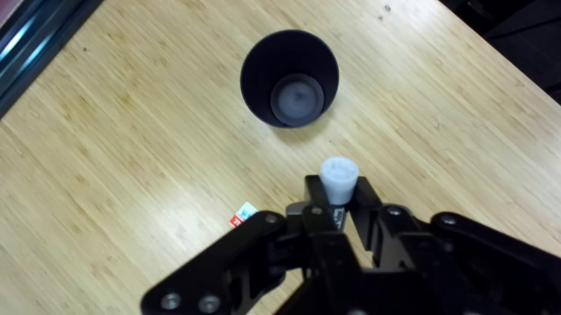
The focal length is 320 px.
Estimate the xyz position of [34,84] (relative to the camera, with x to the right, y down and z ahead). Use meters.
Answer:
(-0.347, -0.105, 0.456)

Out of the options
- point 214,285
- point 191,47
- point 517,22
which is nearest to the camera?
point 214,285

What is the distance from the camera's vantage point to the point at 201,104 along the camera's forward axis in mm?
423

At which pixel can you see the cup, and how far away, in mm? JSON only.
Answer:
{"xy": [273, 57], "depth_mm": 340}

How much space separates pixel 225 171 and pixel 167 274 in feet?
0.526

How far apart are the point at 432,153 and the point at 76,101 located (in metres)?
0.475

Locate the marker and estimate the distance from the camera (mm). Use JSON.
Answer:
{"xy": [339, 174], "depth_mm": 159}

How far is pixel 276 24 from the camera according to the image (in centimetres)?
40.6

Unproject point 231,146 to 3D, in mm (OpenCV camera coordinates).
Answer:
(-64, -16, 417)

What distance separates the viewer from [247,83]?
31.5 centimetres

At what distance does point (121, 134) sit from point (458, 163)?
43.1 cm

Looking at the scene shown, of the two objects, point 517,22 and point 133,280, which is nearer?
point 133,280

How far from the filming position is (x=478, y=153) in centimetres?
37.3

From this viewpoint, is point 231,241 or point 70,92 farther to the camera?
point 70,92

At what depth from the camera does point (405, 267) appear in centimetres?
9.8

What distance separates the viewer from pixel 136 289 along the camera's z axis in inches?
17.28

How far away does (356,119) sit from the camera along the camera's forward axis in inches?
15.47

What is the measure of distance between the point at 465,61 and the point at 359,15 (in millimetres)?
135

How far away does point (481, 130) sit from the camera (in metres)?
0.372
